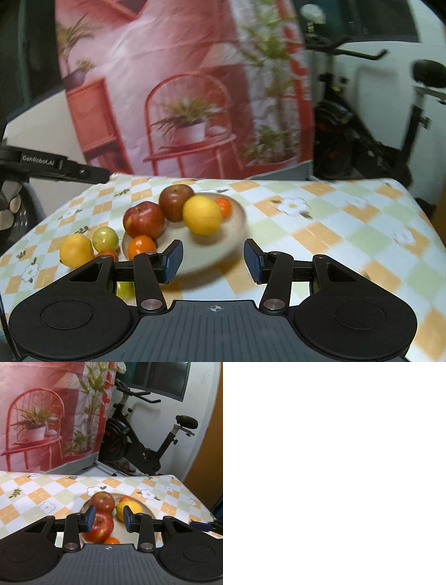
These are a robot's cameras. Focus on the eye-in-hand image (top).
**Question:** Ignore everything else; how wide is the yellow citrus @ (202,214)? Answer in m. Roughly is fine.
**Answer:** About 0.06 meters, judging by the image.

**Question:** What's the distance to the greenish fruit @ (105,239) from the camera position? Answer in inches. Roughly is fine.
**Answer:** The depth is 11 inches.

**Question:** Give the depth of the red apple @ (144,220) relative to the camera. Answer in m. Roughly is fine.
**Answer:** It's roughly 0.28 meters from the lens.

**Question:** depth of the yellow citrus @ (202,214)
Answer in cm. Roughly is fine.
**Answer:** Close to 28 centimeters.

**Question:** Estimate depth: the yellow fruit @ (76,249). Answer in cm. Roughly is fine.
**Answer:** Depth: 26 centimeters.

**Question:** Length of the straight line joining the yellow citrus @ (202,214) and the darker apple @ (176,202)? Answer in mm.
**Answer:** About 65 millimeters apart.

